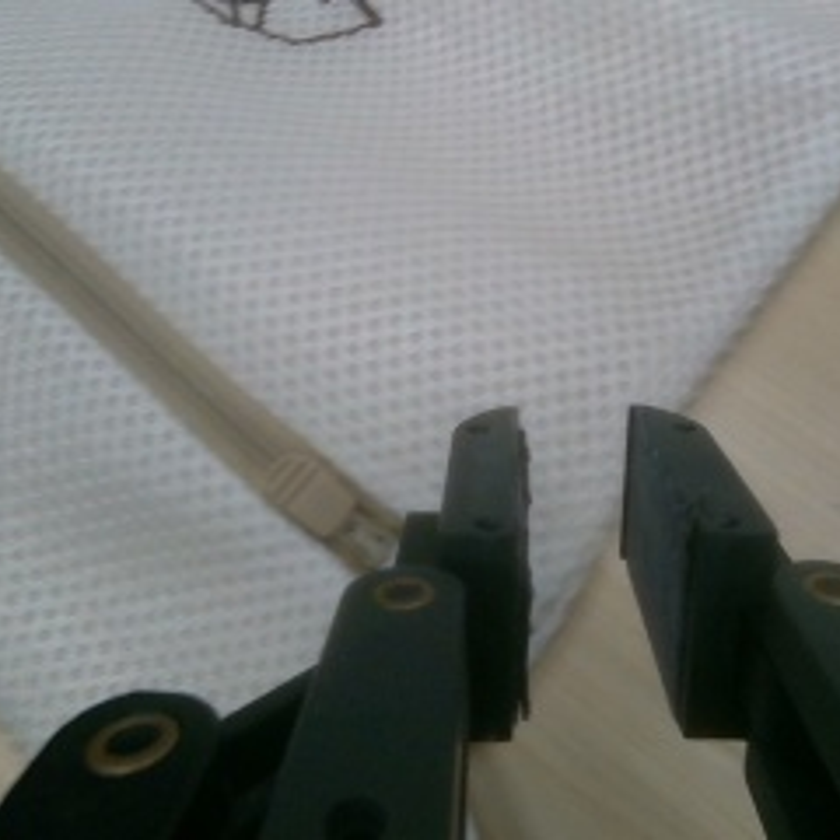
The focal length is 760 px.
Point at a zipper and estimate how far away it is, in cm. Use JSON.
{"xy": [260, 446], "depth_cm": 15.0}
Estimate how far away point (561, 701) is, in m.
0.137
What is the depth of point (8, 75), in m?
0.187
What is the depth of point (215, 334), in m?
0.158
